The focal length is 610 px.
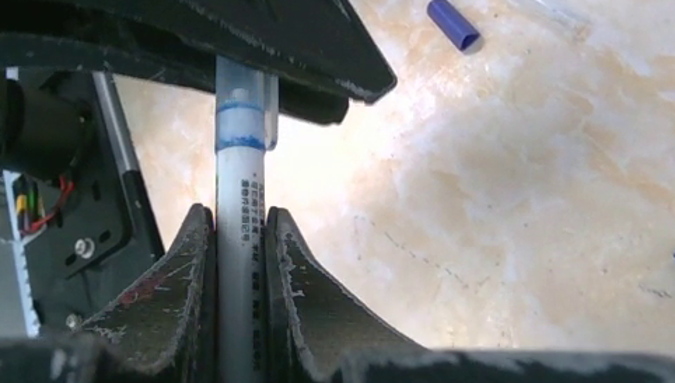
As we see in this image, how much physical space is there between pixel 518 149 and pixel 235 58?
19.9cm

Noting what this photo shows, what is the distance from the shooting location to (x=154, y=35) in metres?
0.138

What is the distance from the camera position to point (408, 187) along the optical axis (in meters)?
0.322

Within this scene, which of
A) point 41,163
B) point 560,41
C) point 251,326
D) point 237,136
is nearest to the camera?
point 251,326

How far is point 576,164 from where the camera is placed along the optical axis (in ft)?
0.948

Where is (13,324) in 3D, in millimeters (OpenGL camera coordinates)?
(-241, -99, -432)

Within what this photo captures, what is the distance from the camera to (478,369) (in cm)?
3.6

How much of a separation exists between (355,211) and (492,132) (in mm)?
82

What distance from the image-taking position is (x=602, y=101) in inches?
11.33

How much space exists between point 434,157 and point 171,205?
0.177 meters

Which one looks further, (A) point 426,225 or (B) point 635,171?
(A) point 426,225

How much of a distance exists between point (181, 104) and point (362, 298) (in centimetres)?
18.2

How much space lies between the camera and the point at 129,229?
0.396 m

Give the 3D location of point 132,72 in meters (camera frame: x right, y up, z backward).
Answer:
(-0.050, 0.029, -0.141)

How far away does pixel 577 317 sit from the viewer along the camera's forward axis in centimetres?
28.0

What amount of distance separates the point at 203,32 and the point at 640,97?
225mm

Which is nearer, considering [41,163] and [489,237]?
[489,237]

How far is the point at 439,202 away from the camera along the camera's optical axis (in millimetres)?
314

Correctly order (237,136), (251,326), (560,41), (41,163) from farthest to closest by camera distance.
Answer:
1. (41,163)
2. (560,41)
3. (237,136)
4. (251,326)

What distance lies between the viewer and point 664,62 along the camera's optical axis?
11.00 inches

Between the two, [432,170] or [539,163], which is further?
[432,170]

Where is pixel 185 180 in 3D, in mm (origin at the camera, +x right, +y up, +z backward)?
(-100, 7, -390)
